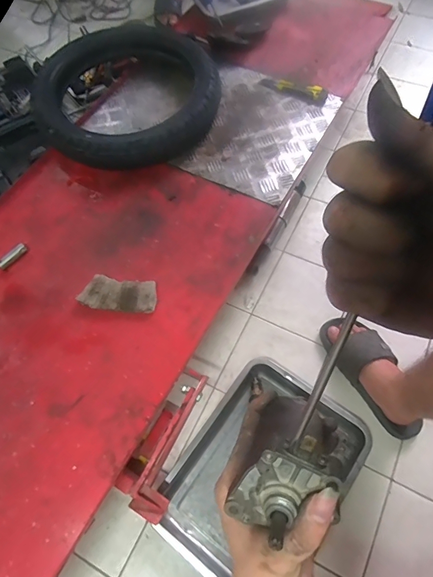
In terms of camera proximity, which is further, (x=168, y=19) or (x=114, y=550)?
(x=168, y=19)

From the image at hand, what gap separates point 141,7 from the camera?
1.622 meters

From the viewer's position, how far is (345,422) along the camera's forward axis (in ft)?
2.630

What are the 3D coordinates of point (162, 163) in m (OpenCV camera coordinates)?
(-0.133, -0.308, 0.955)

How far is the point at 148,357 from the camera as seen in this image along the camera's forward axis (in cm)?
74.2

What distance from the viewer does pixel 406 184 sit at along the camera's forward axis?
17.0 cm

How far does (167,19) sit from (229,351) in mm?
1423

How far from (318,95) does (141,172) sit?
0.509 m

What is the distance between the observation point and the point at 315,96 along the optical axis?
1.021 meters

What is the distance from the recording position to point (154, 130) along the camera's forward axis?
3.002 ft

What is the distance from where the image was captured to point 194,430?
83.9cm

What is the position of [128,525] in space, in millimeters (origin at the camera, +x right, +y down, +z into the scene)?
(-175, 472, 771)

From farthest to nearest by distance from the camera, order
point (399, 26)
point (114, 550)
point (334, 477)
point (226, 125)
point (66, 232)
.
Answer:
point (399, 26) → point (226, 125) → point (66, 232) → point (114, 550) → point (334, 477)

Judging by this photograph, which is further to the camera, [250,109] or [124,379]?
[250,109]

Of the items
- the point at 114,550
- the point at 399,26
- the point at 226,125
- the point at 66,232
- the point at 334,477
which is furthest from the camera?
the point at 399,26

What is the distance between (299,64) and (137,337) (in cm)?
91.5

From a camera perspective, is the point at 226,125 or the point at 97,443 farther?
the point at 226,125

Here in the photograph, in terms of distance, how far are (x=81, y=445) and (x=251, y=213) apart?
570mm

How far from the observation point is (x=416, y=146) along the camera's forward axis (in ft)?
0.554

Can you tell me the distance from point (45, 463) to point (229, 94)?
99.1 cm

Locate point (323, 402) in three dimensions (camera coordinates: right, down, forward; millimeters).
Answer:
(225, 240, 815)

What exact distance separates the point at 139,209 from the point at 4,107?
0.819 meters

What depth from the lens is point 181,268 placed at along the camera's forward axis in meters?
0.824
